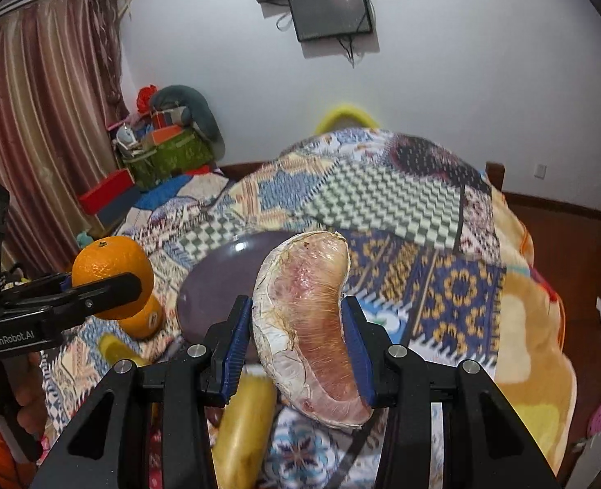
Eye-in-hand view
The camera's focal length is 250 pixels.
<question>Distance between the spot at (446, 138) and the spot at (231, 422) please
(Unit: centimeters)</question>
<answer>The distance is about 151.2 cm.</answer>
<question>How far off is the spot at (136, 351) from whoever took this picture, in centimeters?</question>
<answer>The depth is 23.7 cm.</answer>
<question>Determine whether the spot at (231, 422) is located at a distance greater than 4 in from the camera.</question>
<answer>Yes.</answer>
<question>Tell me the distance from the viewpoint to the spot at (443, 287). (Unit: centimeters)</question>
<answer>Around 24.9 cm.</answer>
